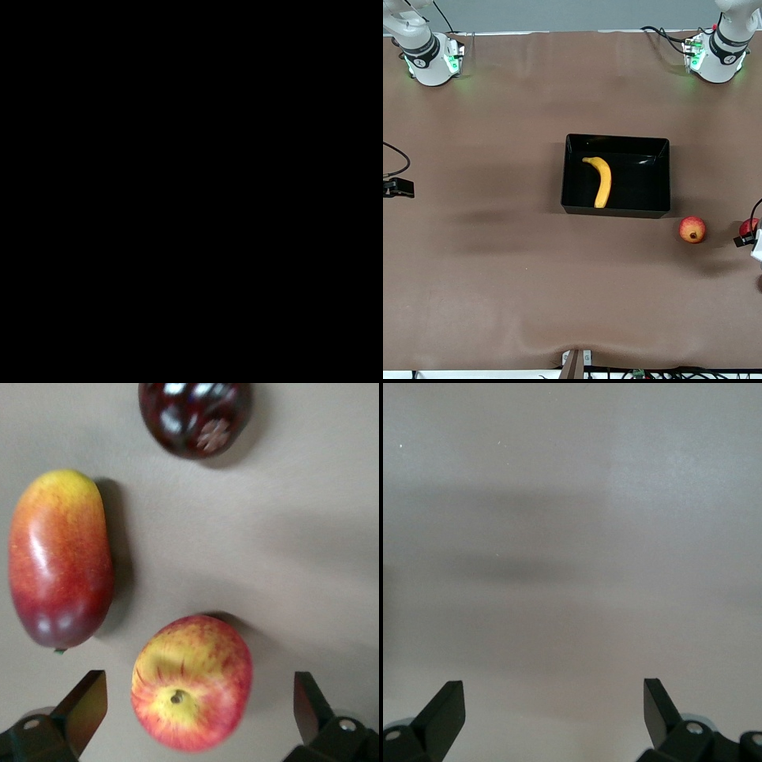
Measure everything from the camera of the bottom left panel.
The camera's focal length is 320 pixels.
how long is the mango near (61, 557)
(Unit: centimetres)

Roughly 11.3 centimetres at its longest.

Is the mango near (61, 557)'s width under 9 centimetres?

Yes.

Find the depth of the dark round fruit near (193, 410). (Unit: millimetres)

155 millimetres.

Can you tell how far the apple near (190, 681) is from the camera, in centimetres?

Estimated at 16.7 centimetres.

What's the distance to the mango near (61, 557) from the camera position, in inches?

7.4 inches.

